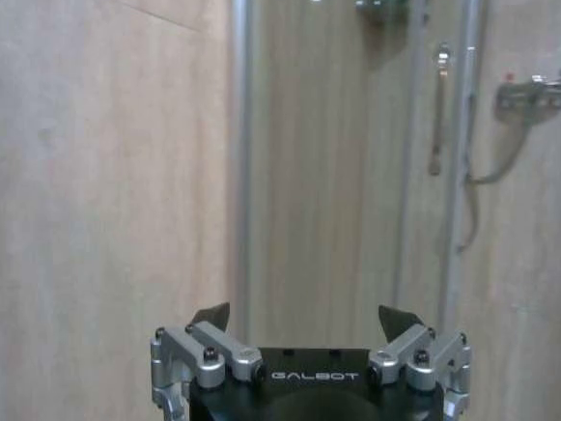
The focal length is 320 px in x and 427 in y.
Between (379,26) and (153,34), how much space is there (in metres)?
0.99

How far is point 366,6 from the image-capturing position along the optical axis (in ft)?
3.77

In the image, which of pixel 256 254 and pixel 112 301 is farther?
pixel 256 254

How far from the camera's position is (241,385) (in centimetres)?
13.4

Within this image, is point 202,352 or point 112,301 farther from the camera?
point 112,301

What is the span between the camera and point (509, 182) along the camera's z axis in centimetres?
106.2

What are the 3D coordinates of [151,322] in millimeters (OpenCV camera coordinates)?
(-256, 166, 634)

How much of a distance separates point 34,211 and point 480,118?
4.188ft

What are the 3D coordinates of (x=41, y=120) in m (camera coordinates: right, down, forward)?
(-0.351, -0.100, 0.471)

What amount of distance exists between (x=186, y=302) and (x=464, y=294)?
1.01m

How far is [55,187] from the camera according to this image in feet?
1.61

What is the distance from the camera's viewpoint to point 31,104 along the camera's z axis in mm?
460

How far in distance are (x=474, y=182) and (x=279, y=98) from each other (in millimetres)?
874

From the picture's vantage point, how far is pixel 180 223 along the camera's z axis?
0.66m

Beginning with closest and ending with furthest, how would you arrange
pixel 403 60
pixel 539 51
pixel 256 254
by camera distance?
pixel 256 254
pixel 539 51
pixel 403 60

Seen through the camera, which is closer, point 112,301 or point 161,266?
point 112,301

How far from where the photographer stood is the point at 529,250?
1038mm

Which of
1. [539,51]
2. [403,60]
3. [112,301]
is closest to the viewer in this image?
[112,301]

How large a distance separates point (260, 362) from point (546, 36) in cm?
131.0

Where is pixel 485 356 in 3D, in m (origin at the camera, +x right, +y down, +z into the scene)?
(0.752, 0.402, 1.126)

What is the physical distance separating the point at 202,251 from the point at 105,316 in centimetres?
21.2

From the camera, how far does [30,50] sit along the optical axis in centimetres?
45.5

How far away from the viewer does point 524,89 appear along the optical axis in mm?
1014
